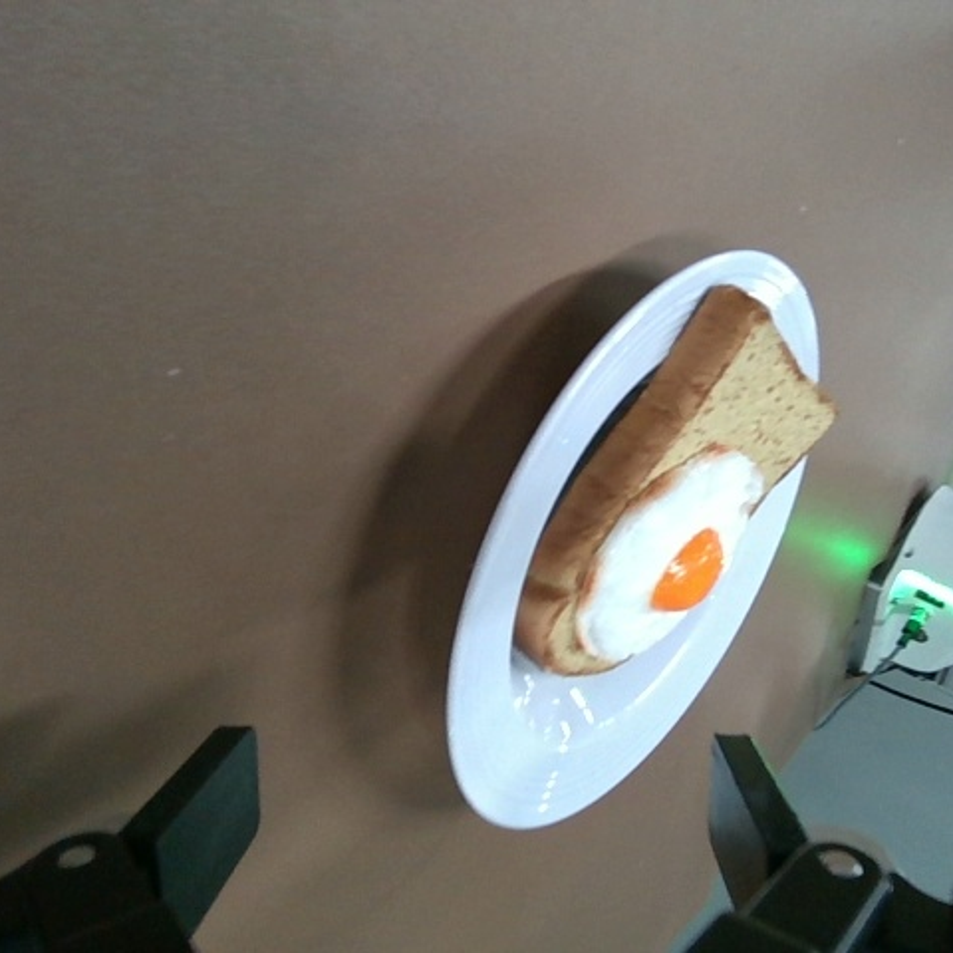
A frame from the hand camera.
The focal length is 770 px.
- How far is it, along the gripper's heading, from the fingertips to the plate at pixel 548,753?
- 4.4 inches.
- The plate at pixel 548,753 - right of the hand or not?
- Yep.
